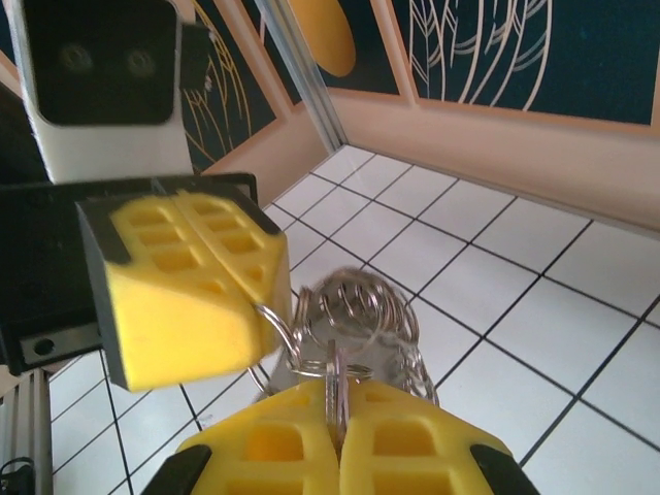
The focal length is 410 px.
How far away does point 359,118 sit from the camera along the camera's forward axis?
2.568 ft

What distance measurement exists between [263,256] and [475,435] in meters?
0.070

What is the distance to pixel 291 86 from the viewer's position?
0.801 meters

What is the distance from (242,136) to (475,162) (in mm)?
437

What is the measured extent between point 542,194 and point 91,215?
0.556 metres

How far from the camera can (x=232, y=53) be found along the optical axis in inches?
28.34

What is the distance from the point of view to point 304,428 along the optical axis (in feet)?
0.227

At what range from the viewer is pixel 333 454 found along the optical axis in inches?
2.43

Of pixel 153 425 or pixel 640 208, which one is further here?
pixel 153 425

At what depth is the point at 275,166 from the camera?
0.844 metres

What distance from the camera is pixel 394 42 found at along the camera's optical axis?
1.888 ft

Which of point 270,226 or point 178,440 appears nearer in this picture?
point 270,226

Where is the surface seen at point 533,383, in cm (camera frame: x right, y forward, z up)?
(18.9, 37.5, -12.2)

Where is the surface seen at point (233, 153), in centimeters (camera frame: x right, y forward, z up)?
(-18.6, 78.9, 19.1)

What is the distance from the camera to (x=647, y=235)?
430mm

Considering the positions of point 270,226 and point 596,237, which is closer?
point 270,226

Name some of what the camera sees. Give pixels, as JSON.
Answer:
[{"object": "keyring", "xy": [356, 309]}]

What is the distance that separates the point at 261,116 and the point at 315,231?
0.279 metres
